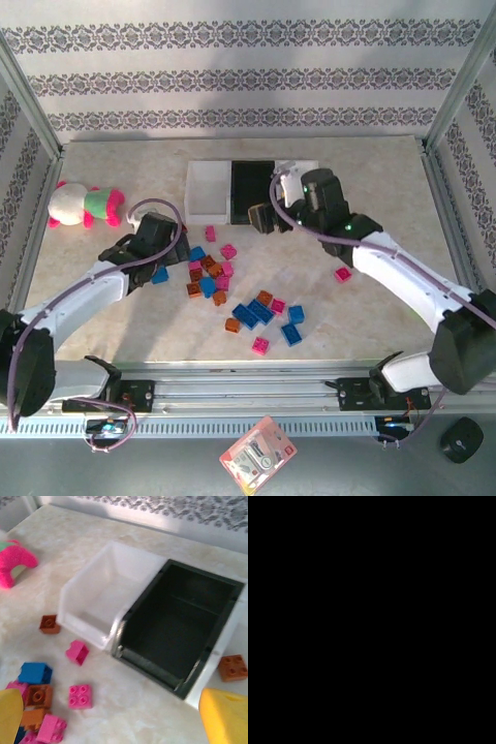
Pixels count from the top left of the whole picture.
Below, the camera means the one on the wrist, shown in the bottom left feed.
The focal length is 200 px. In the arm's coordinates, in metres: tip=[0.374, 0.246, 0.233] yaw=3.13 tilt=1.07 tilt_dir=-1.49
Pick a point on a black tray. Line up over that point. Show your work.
Black tray: at (182, 625)
Where the gripper would land: (137, 741)
Offset right in the picture ≈ 0.091 m
Offset up in the picture ≈ 0.172 m
Picture right, in the arm's axes = (cos(yaw), sin(yaw)) = (cos(3.13), sin(3.13)) = (-1.000, 0.012)
Picture up, in the arm's axes = (-sin(yaw), cos(yaw)) = (-0.012, -1.000)
Move = offset right × picture right + offset up × picture up = 0.091 × (-1.000, 0.012) + 0.172 × (-0.012, -1.000) = (-0.093, -0.171) m
New position = tip + move = (0.374, 0.246) + (-0.093, -0.171) = (0.281, 0.075) m
Length of the move = √((-0.093)² + (-0.171)²) = 0.195 m
Already lined up (within 0.02 m)? 0.195 ≥ 0.02, so no
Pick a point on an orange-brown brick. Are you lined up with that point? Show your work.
Orange-brown brick: at (233, 668)
Where the gripper would land: (137, 741)
Offset right in the picture ≈ 0.139 m
Offset up in the picture ≈ 0.083 m
Picture right, in the arm's axes = (cos(yaw), sin(yaw)) = (cos(3.13), sin(3.13)) = (-1.000, 0.012)
Picture up, in the arm's axes = (-sin(yaw), cos(yaw)) = (-0.012, -1.000)
Move = offset right × picture right + offset up × picture up = 0.139 × (-1.000, 0.012) + 0.083 × (-0.012, -1.000) = (-0.140, -0.081) m
New position = tip + move = (0.374, 0.246) + (-0.140, -0.081) = (0.234, 0.165) m
Length of the move = √((-0.140)² + (-0.081)²) = 0.162 m
Lined up (within 0.02 m)? 0.162 ≥ 0.02, so no
